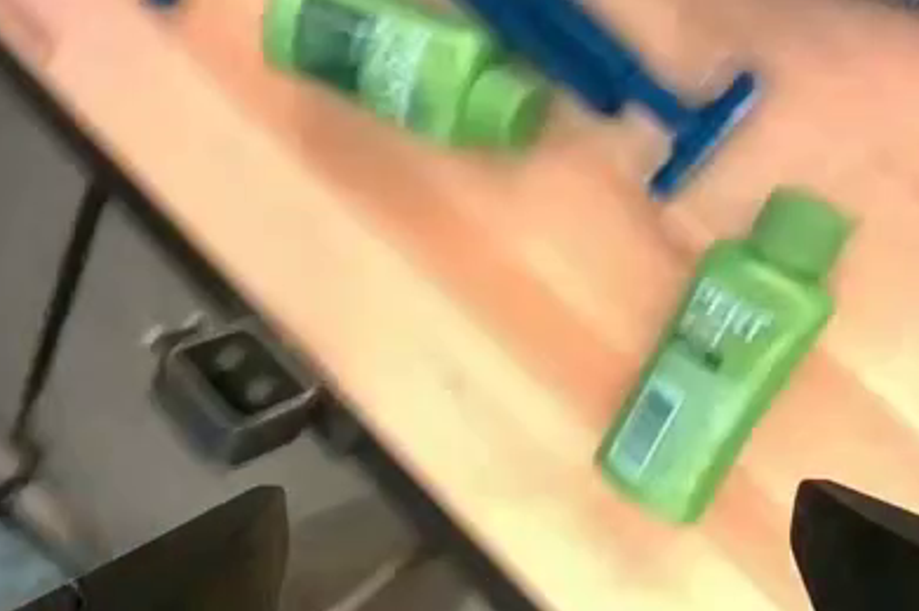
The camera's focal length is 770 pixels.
Prompt: Judging by the image, how wide do you think the green Pert bottle located at <757, 306> is? Reply in plain English.
Response: Roughly 0.032 metres.

Prompt: The length of the green Pert bottle located at <757, 306> is what? Reply in plain English.
Response: That's around 0.094 metres.

Prompt: Depth reading at the green Pert bottle located at <757, 306>? Reply in plain English.
Response: Somewhere near 0.200 metres.

